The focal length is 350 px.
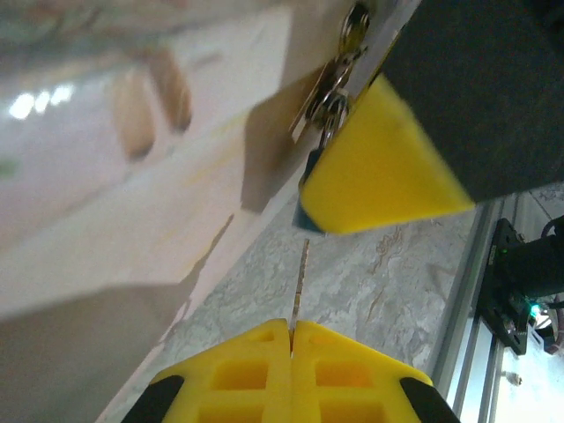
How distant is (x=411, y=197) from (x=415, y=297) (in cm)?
24.9

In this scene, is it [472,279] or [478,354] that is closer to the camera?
[478,354]

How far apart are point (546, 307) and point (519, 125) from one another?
492 millimetres

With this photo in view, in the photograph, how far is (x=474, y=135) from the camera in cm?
7.0

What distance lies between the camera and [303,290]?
9.09 inches

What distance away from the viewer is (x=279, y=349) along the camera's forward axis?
0.242 feet

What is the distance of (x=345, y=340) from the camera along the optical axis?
78 millimetres

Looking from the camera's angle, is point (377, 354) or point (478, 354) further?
point (478, 354)

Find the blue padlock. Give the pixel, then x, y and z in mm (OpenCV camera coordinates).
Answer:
(308,214), at (6, 1, 97)

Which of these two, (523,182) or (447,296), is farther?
(447,296)

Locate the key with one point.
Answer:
[300,282]

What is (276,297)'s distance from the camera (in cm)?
21.6

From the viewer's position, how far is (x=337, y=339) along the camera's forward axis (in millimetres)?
78

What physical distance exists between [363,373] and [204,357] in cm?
3.3

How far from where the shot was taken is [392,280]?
0.291 meters

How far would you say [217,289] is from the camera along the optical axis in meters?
0.196

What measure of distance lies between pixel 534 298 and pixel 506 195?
16.25 inches

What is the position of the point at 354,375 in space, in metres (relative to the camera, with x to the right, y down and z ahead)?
(0.014, 0.034, 0.072)

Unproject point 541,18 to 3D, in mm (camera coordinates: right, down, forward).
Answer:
(46, -35, 62)
